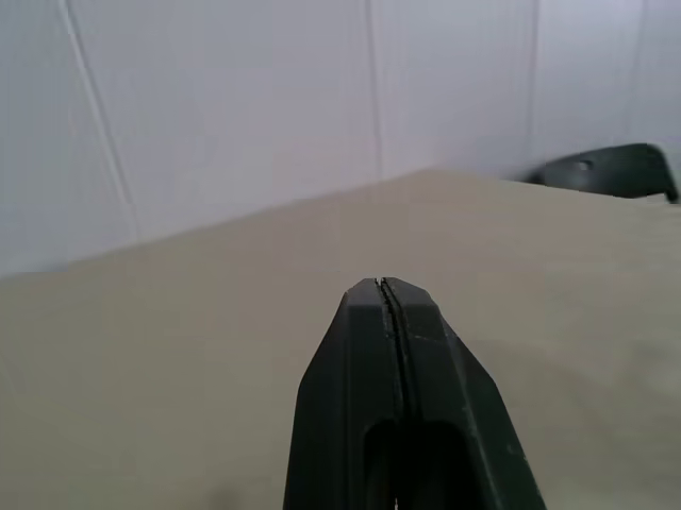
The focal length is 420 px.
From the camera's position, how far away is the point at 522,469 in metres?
0.055

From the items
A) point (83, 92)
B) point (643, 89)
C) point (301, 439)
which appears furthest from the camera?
point (643, 89)

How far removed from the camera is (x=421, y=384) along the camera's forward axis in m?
0.063

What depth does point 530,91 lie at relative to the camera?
2.743 ft

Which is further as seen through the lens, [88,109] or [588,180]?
[588,180]

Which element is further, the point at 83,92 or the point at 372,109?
the point at 372,109

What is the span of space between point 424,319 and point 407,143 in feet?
2.379

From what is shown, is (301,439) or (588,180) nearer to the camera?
(301,439)

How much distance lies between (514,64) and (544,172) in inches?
8.63

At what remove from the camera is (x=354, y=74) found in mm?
674

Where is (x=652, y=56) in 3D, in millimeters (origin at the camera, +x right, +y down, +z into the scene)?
(729, -469, 974)

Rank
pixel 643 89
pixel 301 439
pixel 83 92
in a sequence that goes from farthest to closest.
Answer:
pixel 643 89 > pixel 83 92 > pixel 301 439

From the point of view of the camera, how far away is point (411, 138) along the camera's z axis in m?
0.758

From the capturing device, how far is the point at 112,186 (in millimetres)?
525

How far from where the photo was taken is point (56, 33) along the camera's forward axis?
0.458 meters

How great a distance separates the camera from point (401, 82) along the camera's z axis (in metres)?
0.719

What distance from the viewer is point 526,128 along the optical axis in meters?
0.853

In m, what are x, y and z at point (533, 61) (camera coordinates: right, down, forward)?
(0.380, -0.387, 0.822)

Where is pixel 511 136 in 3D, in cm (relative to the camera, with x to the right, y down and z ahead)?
(34.3, -24.3, 84.3)

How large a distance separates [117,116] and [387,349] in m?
0.551

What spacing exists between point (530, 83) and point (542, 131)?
103 millimetres
